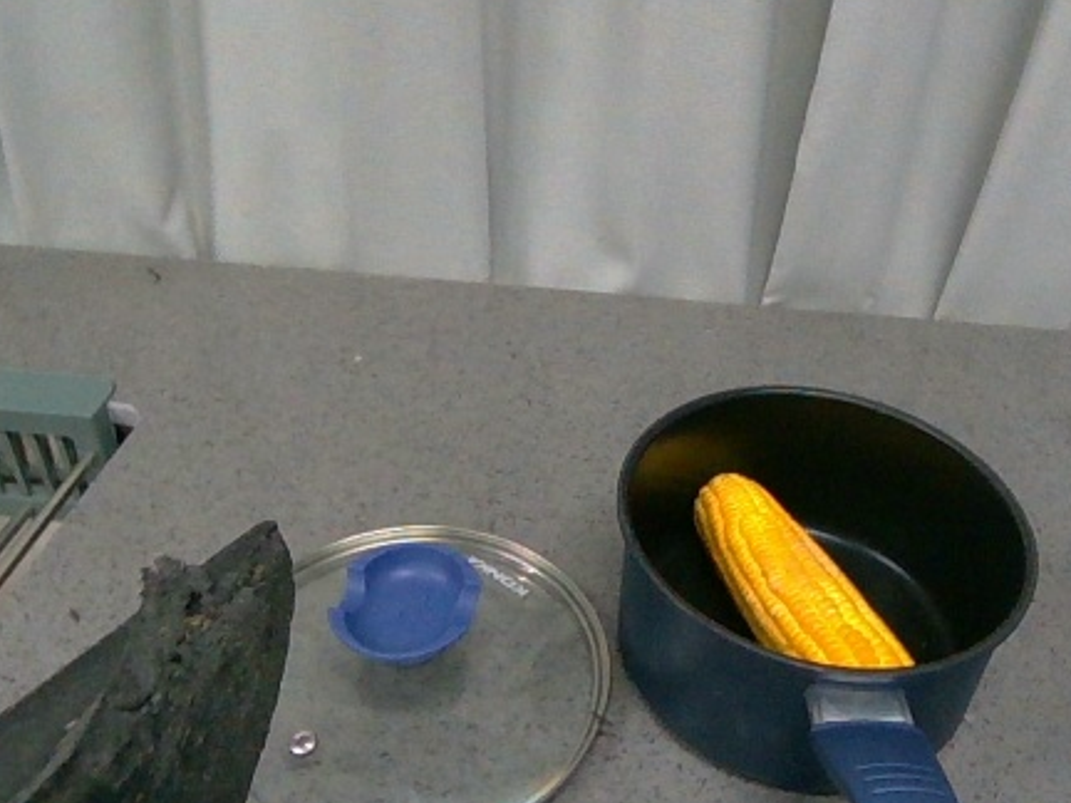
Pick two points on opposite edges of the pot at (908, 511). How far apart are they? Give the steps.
Physical size ≈ 14.1 cm
Opposite edges: (623, 656), (977, 682)
Size in the image = √((977 − 623)² + (682 − 656)²) = 355 px
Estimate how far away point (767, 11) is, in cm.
59.7
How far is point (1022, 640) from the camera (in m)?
0.468
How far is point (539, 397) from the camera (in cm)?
60.9
